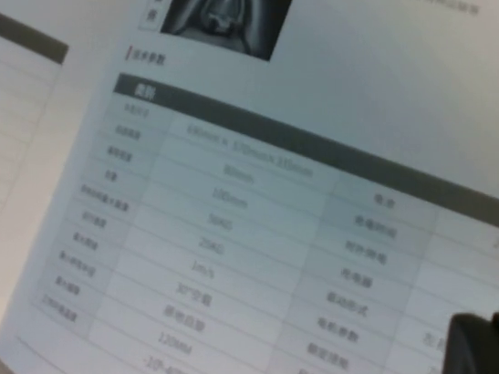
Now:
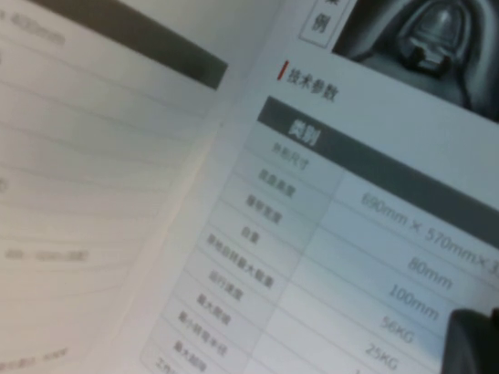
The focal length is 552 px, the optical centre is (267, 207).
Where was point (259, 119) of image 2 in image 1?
[114, 91]
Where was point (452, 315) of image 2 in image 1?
on the gripper
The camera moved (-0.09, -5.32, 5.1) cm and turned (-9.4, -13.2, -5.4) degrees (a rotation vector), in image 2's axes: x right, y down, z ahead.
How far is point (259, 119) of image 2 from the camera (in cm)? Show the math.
In image 1: (114, 91)
Lens distortion: small
With the camera's turn undone = (114, 91) rotated by (9.4, 13.2, 5.4) degrees = (257, -11)
Disparity in y = -11 − 119 = -130 px
Pixels from centre = -11 − 207 = -218 px
Depth = (focal length × move down − pixels from centre × move ahead) ÷ disparity = (552 × (-5.32) − (-218) × 5.1) ÷ (-130) = (-2936.64 − (-1111.8)) ÷ (-130) = -1824.84 ÷ (-130) = 14.0 cm
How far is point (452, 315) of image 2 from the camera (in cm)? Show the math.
In image 1: it moves with the camera, so can't triangulate
Estimated depth ≈ 11.6 cm
